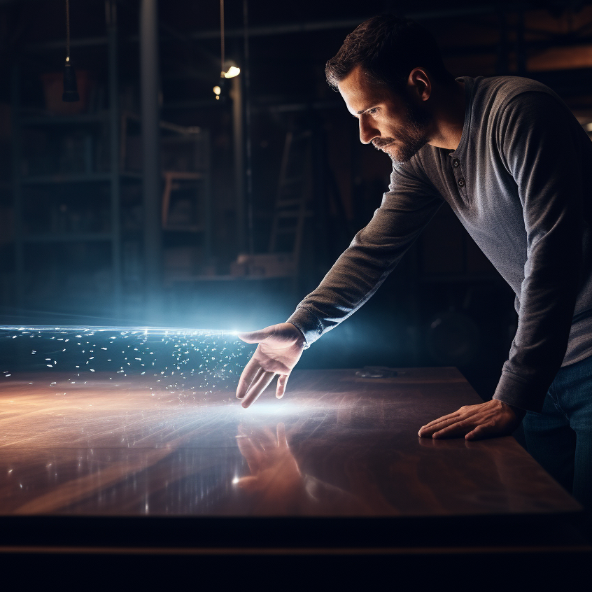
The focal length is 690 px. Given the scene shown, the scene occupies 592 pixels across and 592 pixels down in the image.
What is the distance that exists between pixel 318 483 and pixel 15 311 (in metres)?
6.46

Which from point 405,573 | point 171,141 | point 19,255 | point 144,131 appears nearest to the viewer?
point 405,573

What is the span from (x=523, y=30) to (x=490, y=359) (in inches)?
131

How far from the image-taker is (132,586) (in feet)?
2.49

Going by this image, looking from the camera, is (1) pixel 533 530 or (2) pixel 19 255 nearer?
(1) pixel 533 530

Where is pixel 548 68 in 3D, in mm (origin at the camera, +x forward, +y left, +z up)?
(10568, -3882, 3494)

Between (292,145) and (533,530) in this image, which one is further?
(292,145)

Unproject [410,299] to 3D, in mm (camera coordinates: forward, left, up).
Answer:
(7191, -1198, -41)

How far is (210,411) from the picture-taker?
1.66 m

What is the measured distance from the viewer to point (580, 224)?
52.0 inches

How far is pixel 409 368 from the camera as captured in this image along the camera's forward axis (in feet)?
7.89

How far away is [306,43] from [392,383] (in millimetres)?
8432

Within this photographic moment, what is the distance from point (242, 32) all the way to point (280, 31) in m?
0.42

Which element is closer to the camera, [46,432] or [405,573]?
[405,573]

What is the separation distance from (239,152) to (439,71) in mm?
6549

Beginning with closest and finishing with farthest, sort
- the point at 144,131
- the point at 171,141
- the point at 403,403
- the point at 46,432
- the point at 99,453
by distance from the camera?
the point at 99,453 → the point at 46,432 → the point at 403,403 → the point at 144,131 → the point at 171,141

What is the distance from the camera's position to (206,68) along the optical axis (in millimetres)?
9054

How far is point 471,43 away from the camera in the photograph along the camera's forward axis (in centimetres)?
1006

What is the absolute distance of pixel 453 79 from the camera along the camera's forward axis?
1726 mm

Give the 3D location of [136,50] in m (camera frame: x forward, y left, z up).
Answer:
(8.57, 1.97, 3.05)

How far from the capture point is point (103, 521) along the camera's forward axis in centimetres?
79

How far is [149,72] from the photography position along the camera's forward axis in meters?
4.99

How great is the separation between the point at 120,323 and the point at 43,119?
2.22 meters
